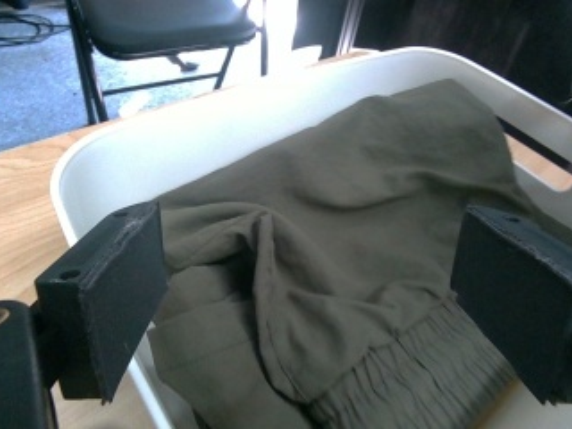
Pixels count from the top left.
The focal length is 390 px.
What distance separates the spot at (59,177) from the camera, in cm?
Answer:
15.2
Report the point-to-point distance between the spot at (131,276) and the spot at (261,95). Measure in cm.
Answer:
16.2
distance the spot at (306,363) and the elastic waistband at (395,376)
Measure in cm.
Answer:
4.0
